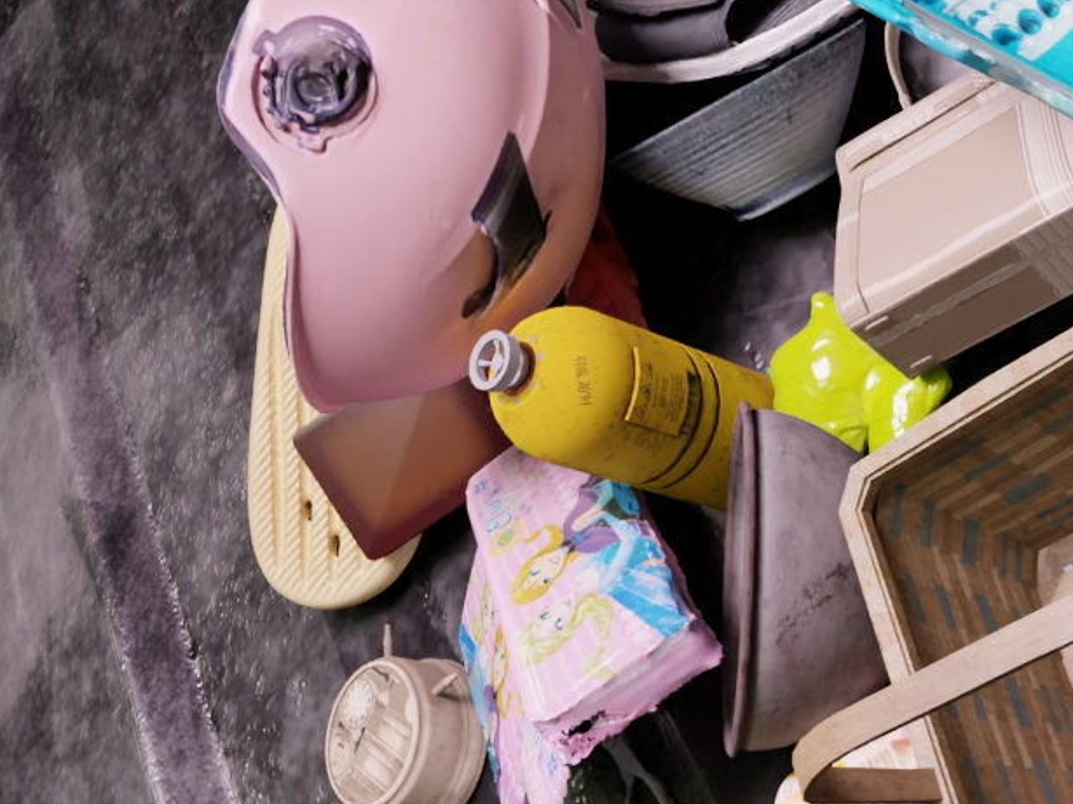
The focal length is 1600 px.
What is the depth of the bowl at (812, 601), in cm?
65.9
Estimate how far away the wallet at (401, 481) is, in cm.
89.2
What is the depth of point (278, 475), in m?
0.905
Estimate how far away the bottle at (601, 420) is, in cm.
71.6
